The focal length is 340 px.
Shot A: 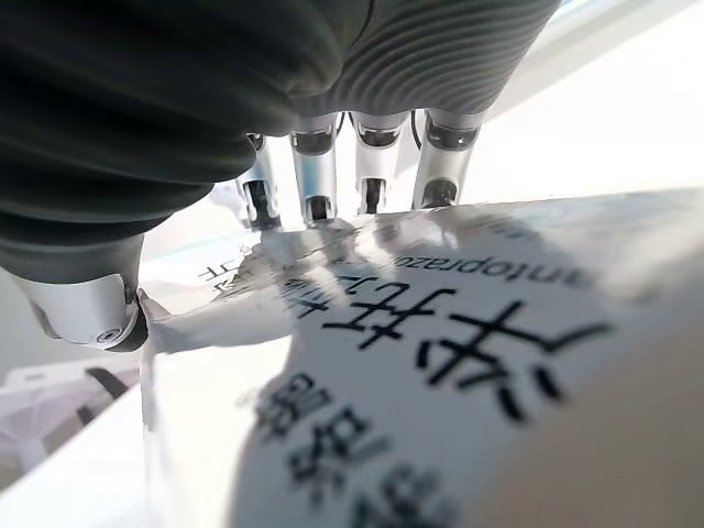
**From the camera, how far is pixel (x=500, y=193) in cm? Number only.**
72.5

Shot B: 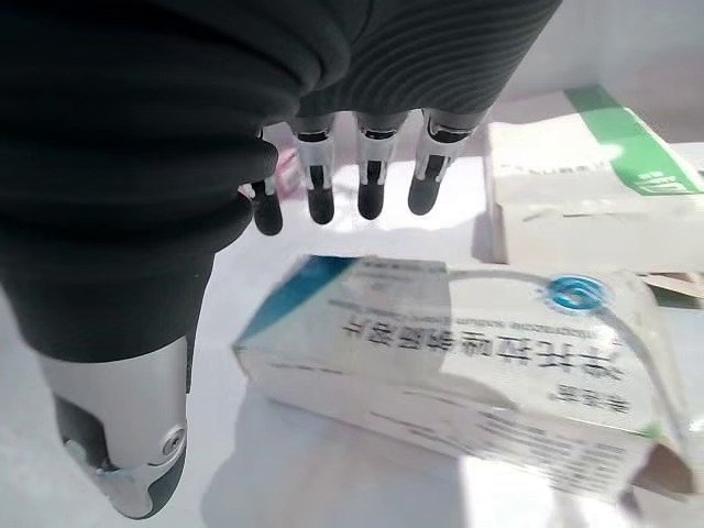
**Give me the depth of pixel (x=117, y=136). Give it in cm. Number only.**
3.8

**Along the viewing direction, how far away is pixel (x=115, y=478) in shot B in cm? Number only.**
6.8

